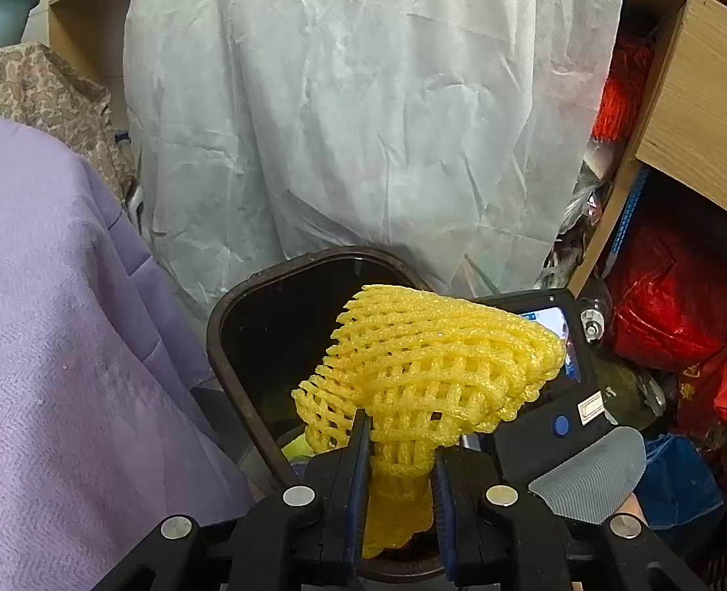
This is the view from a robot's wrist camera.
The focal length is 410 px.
Where along the depth axis is the spot at pixel <164, 158>, counting from the camera? -> It's about 0.562 metres away.
Where along the depth axis is the spot at pixel <576, 59>, counting from the camera? -> It's about 0.265 metres away.
Where along the depth axis is the white sheet located at <374, 93>, counting from the camera? -> It's about 0.355 metres away.
Where along the depth axis is the spot at pixel <531, 361>, counting from the camera? -> It's about 0.111 metres away.
Where along the depth axis is the spot at pixel <135, 140>, counting from the camera? -> It's about 0.617 metres away.
Where along the depth axis is the spot at pixel <120, 557>, counting from the camera? -> It's about 0.091 metres away.
